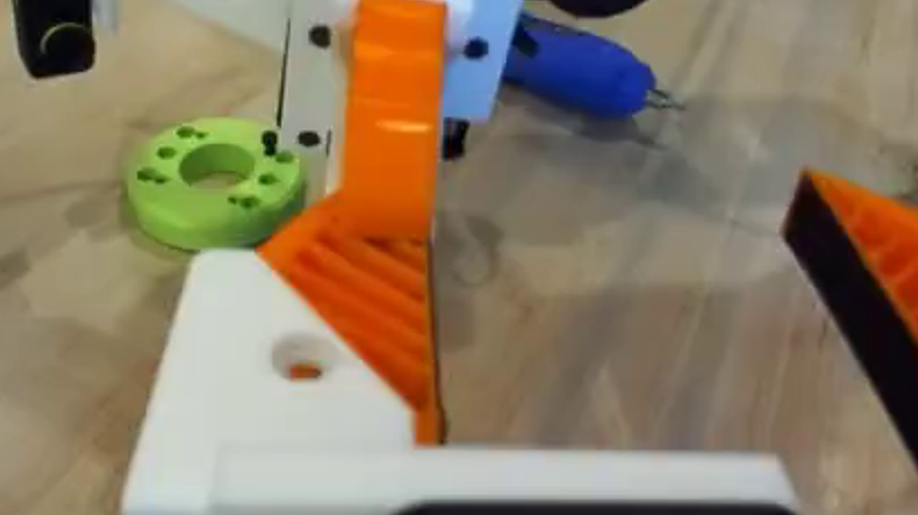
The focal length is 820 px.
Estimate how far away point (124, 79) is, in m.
0.511
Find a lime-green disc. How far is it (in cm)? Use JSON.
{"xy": [214, 187], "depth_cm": 43.0}
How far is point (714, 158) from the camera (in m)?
0.487
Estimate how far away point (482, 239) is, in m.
0.418
